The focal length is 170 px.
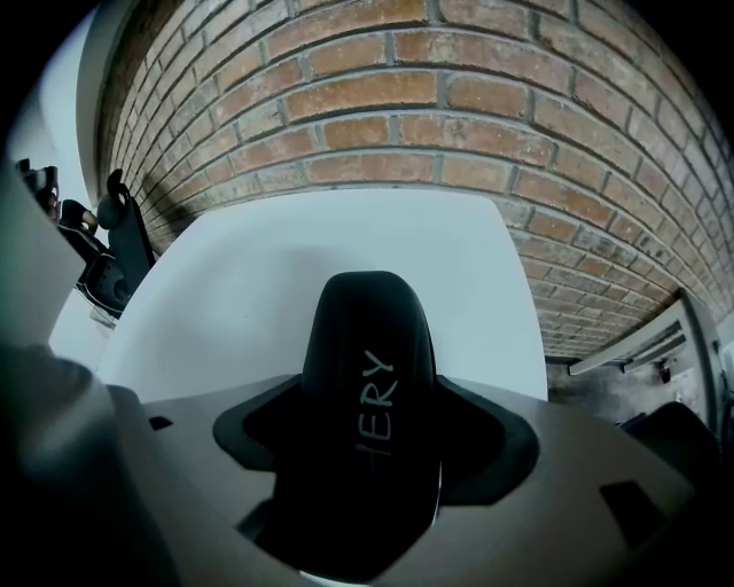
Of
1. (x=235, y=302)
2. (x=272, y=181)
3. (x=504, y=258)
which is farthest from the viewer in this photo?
(x=272, y=181)

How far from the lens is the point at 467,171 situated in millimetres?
214

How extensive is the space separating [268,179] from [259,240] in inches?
6.94

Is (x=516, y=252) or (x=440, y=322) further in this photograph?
(x=516, y=252)

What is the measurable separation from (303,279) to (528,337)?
22.1cm

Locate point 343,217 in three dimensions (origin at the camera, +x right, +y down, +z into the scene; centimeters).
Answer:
(-3.6, -11.2, 24.1)

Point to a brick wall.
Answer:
(459, 103)

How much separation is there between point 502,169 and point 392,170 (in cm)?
17.4

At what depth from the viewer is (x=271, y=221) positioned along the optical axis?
0.271 metres

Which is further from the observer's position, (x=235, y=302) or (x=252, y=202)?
(x=252, y=202)

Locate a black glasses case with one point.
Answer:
(367, 331)

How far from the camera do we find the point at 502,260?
0.158 meters

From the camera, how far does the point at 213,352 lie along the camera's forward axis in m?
0.145

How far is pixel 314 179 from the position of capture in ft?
0.950

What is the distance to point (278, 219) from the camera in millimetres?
271

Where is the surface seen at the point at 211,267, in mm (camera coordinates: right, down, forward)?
(-259, -43, 229)

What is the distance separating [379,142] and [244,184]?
0.327m

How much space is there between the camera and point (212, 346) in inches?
5.89

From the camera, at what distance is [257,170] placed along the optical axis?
0.287m
